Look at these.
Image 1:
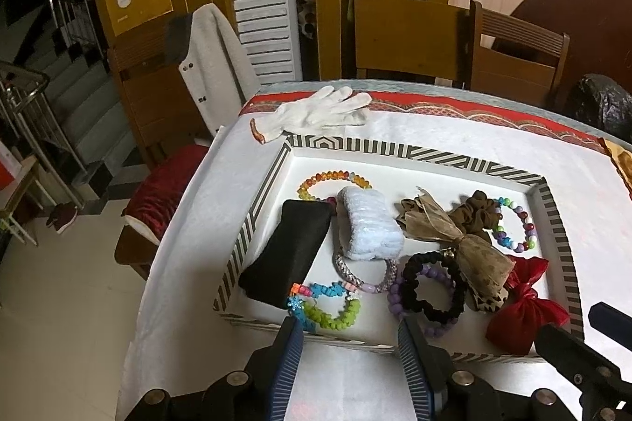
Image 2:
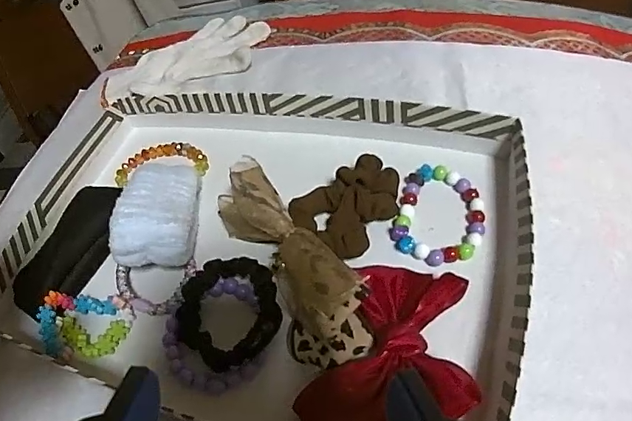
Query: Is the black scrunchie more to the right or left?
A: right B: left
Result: B
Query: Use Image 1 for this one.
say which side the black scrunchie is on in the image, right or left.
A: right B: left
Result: A
